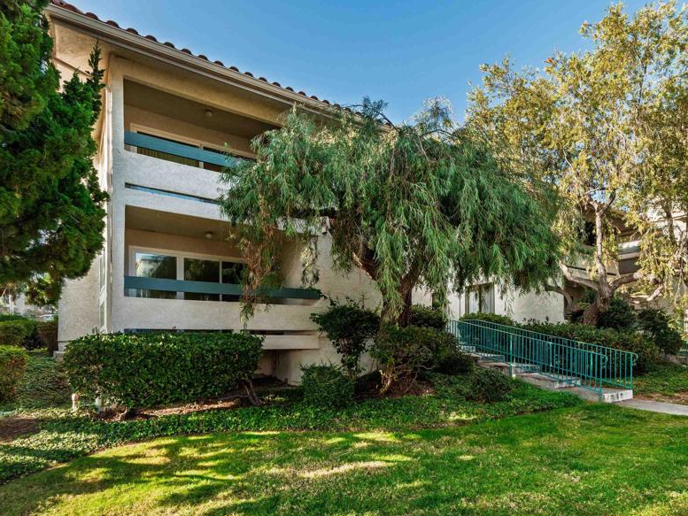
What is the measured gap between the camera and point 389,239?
23.7 ft

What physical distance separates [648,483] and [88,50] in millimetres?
12656

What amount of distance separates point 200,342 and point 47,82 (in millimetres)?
4572

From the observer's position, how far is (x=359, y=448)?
19.6 feet

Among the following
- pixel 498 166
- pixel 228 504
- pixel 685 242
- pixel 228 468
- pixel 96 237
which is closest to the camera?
pixel 228 504

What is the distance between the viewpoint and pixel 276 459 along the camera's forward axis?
18.2 feet

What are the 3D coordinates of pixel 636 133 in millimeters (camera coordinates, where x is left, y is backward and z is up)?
(-9178, -12859, 3900)

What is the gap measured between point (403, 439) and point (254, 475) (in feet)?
7.85

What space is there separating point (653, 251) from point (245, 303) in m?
12.9

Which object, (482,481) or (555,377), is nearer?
(482,481)

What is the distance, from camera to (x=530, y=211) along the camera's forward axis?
8.32 meters

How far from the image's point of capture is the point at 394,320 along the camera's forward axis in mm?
8873

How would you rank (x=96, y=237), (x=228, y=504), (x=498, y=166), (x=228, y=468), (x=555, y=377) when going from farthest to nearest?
(x=555, y=377) > (x=498, y=166) > (x=96, y=237) > (x=228, y=468) > (x=228, y=504)

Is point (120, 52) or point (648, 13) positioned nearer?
point (120, 52)

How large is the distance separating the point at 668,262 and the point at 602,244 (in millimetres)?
2012

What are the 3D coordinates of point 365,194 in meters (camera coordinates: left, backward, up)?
(-0.40, -7.54, 1.12)

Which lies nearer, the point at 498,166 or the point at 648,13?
the point at 498,166

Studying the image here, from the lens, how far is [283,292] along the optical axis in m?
10.4

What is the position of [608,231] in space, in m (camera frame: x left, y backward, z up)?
(-9.70, -14.91, 0.96)

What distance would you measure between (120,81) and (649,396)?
47.6ft

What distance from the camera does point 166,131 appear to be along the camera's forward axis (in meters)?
12.0

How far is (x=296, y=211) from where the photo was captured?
8.14 m

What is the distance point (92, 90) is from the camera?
7813mm
